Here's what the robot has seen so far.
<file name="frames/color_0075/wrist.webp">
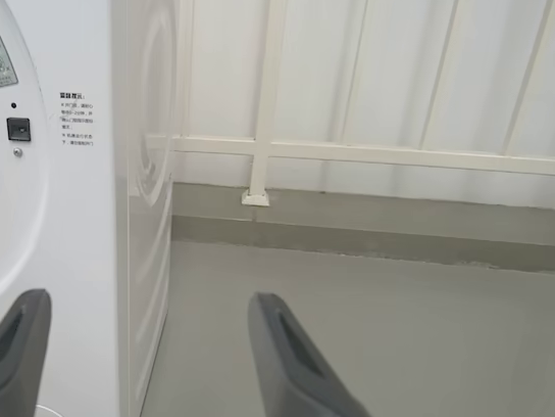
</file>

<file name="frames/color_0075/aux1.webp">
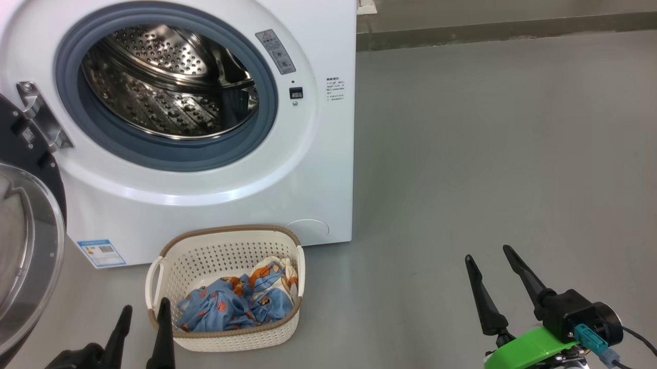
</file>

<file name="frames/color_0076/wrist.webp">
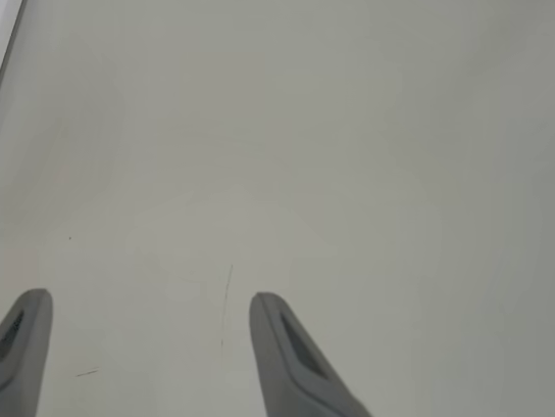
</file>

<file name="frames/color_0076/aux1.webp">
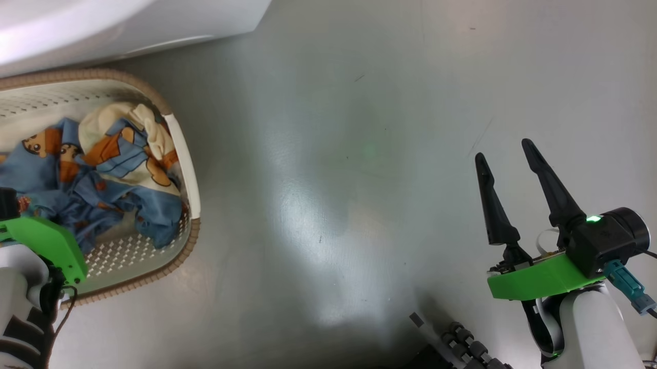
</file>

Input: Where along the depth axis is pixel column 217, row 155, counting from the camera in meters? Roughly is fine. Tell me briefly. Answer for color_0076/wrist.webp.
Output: 0.5 metres from the camera.
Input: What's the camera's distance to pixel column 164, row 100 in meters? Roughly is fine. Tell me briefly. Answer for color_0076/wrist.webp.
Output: I'd say 0.5 metres.
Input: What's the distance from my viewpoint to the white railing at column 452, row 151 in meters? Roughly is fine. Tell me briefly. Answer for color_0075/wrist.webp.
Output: Roughly 1.3 metres.
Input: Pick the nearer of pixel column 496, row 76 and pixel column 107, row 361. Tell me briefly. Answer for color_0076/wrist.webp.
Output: Pixel column 107, row 361 is nearer the lens.
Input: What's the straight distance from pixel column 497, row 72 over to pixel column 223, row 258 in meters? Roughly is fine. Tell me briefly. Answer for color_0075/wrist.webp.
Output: They're about 0.7 metres apart.
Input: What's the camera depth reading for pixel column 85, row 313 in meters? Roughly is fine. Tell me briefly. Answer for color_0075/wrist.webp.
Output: Maybe 0.5 metres.
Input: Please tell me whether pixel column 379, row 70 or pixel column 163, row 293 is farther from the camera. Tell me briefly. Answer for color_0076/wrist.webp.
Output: pixel column 379, row 70
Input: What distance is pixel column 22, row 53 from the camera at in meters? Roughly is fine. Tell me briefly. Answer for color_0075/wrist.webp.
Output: 0.4 metres.
